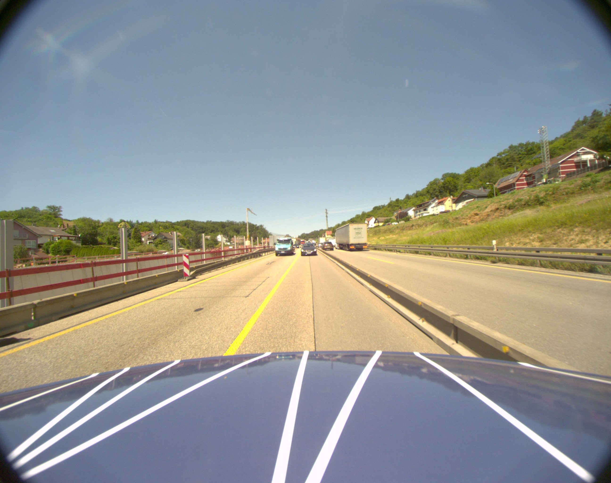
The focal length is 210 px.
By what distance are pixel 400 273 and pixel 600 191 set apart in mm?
34826

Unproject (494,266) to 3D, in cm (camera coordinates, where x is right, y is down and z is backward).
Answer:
(954, 115, -1089)

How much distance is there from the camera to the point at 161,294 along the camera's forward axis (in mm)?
7668

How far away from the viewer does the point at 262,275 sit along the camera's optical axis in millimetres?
11420

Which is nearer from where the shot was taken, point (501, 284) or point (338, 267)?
point (501, 284)

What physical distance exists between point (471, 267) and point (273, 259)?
52.0 feet

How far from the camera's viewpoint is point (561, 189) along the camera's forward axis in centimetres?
3224

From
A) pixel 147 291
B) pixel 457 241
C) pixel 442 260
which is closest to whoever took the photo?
pixel 147 291

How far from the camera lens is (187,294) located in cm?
749

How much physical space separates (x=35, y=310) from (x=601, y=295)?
1329cm

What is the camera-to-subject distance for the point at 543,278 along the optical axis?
788 cm

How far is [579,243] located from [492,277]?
787cm

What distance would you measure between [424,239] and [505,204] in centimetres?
2287

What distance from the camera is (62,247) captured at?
213ft

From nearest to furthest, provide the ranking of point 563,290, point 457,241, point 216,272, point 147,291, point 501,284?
point 563,290 < point 501,284 < point 147,291 < point 216,272 < point 457,241

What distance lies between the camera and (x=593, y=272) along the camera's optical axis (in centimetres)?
756

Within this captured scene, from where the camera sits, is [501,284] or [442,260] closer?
[501,284]

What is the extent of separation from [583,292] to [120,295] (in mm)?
13316

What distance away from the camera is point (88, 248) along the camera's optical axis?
64383 millimetres

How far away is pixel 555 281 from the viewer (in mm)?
7409

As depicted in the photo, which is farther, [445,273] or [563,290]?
[445,273]

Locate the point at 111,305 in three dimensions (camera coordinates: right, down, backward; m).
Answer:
(-5.62, 1.76, -6.18)

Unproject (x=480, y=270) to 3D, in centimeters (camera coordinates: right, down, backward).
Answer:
(836, 126, -1034)
